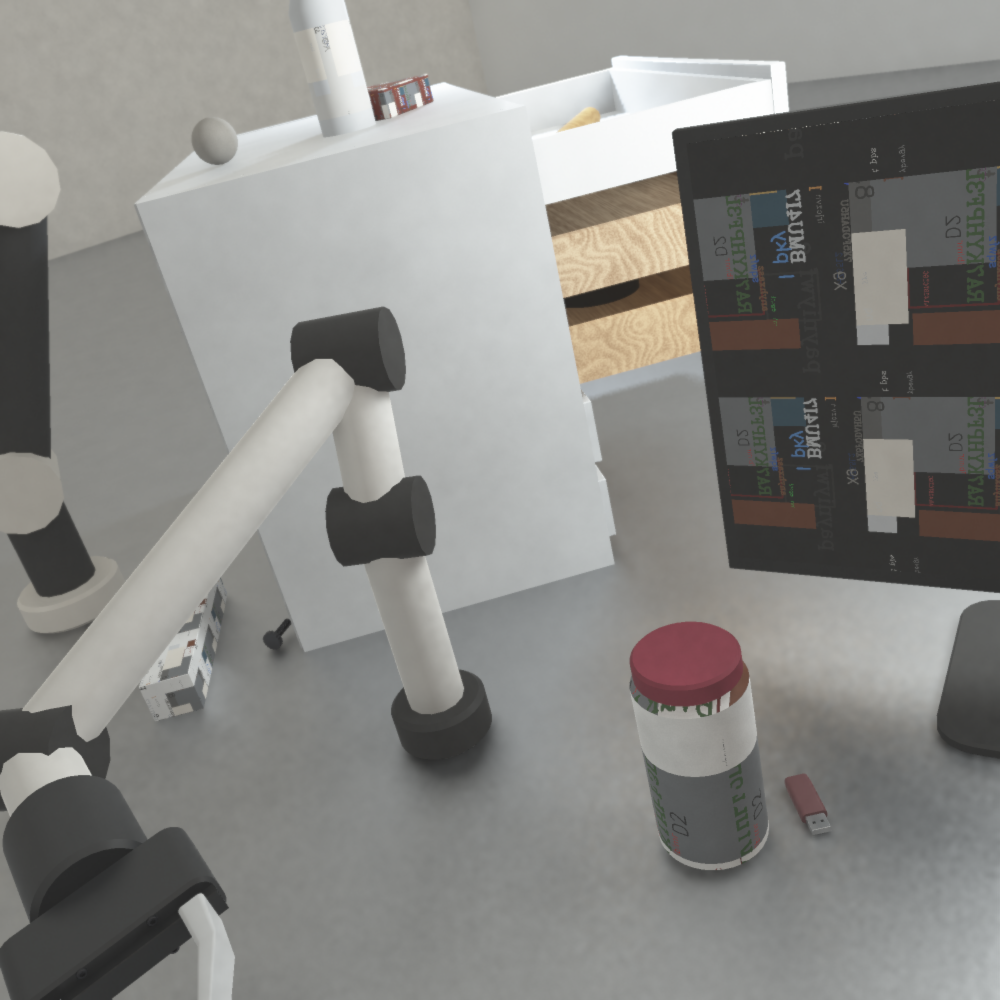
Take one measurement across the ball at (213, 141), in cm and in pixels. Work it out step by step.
Real size ≈ 4.0 cm
Edge pixels: (191, 141), (237, 141)
Apparent size = 237 − 191 = 46 px
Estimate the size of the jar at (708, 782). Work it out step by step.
Real size ≈ 15.4 cm
Edge pixels: (677, 623), (726, 868)
Apparent size = √((726 − 677)² + (868 − 623)²) = 250 px
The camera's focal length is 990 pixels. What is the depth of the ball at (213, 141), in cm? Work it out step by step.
Distance = focal length × real size / apparent size = 990 × 4.0 / 46 = 86.1 cm
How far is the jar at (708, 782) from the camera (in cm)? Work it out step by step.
Distance = focal length × real size / apparent size = 990 × 15.4 / 250 = 61.0 cm
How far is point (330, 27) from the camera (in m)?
0.87
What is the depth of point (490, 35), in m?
4.73
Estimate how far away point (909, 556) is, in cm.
68.9
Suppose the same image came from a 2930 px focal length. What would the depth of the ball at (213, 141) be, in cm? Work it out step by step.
Distance = focal length × real size / apparent size = 2930 × 4.0 / 46 = 254.8 cm
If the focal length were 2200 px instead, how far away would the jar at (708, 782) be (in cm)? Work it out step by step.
Distance = focal length × real size / apparent size = 2200 × 15.4 / 250 = 135.5 cm
